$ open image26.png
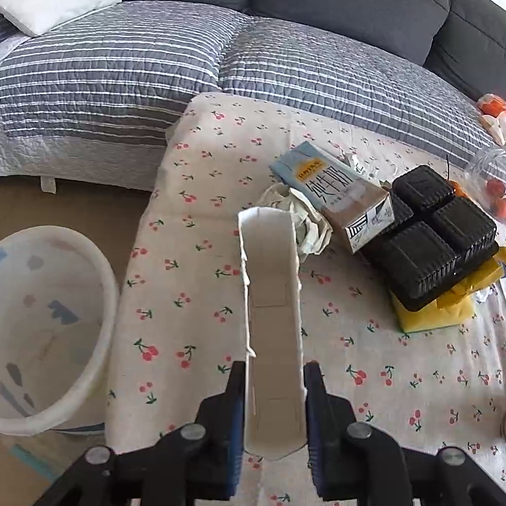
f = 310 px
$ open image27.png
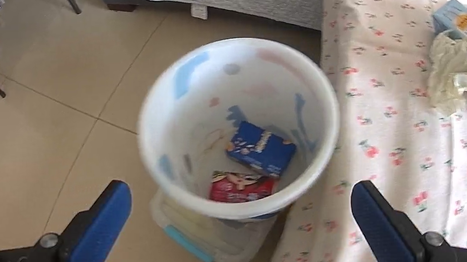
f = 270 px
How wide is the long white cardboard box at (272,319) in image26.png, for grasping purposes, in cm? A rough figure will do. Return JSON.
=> {"answer_cm": 2}
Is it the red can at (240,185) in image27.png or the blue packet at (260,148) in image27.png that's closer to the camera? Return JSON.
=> {"answer": "red can"}
